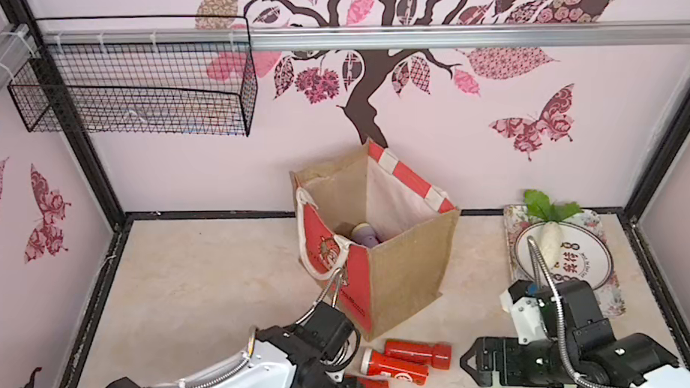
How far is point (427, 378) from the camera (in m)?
0.965
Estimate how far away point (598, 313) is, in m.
0.637
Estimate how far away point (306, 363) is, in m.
0.652
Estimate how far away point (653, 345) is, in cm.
58.8
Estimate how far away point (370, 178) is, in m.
1.086
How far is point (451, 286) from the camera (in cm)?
110.7
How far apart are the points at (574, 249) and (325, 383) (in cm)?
68.1
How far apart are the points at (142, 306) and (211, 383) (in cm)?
62.3
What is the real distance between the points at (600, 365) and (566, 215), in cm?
67.5
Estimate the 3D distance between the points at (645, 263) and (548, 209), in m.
0.249
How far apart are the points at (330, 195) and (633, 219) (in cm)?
73.7
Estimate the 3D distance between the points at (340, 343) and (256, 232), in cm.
52.7
